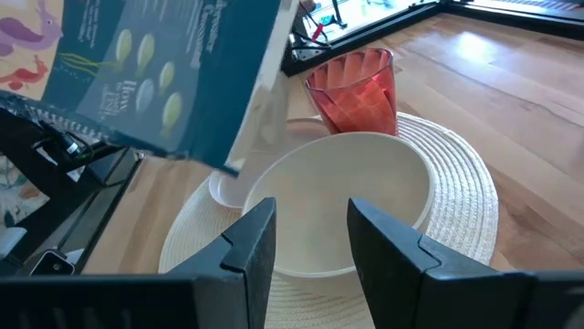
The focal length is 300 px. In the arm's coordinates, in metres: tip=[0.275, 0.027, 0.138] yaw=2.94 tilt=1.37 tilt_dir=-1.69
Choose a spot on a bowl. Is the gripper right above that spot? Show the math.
Bowl: at (338, 201)
Where the gripper would land: below the picture
Gap right in the picture ≈ -0.011 m
Gap up in the picture ≈ 0.143 m
Picture right, in the arm's axes = (cos(yaw), sin(yaw)) = (cos(2.94), sin(2.94)) = (-0.980, 0.200)
Picture up, in the arm's axes = (-sin(yaw), cos(yaw)) = (-0.200, -0.980)
Move = gap right × picture right + gap up × picture up = -0.011 × (-0.980, 0.200) + 0.143 × (-0.200, -0.980) = (-0.018, -0.142) m
Goal = tip + move = (0.275, 0.027) + (-0.018, -0.142) = (0.257, -0.115) m
Length of the move = √((-0.018)² + (-0.142)²) = 0.143 m
Lined up (within 0.02 m)? 0.143 ≥ 0.02, so no
